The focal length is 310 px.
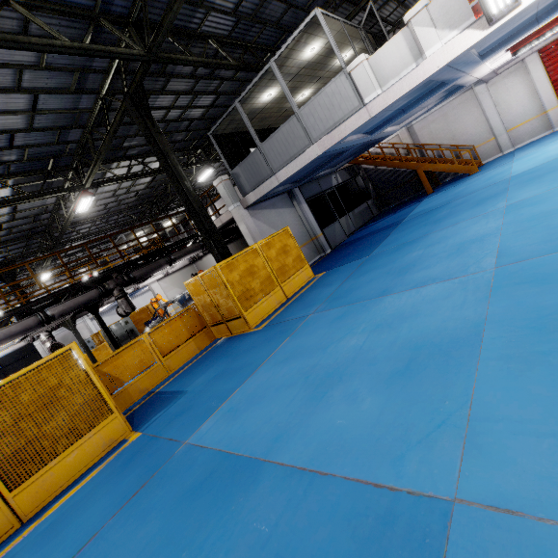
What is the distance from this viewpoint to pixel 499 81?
50.8 ft

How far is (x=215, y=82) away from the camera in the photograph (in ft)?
43.0

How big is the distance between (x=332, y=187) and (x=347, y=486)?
1745 cm

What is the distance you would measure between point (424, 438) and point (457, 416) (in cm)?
35

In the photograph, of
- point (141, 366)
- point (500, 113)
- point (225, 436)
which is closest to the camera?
point (225, 436)

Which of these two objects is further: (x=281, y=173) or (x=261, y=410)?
(x=281, y=173)

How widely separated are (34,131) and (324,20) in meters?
9.97

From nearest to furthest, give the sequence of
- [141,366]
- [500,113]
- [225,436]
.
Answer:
1. [225,436]
2. [141,366]
3. [500,113]

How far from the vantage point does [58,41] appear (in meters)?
6.63

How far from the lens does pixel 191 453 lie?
14.9ft

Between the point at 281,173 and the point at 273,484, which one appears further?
the point at 281,173

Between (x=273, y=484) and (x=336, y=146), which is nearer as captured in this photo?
(x=273, y=484)

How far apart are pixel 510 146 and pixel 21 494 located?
22655 millimetres

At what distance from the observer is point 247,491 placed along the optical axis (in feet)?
10.7

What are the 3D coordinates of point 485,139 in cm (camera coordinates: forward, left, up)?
(1682, -1139, 774)

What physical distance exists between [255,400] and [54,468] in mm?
4043

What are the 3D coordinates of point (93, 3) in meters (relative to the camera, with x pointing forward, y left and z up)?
(7.27, 4.51, 6.69)

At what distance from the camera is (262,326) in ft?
30.1

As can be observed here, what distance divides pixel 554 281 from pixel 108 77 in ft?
40.2

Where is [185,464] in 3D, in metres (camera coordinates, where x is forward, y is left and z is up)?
(4.36, 1.30, -2.56)

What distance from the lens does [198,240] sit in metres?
16.0

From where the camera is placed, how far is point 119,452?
596 centimetres

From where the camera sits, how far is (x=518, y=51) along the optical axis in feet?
34.6
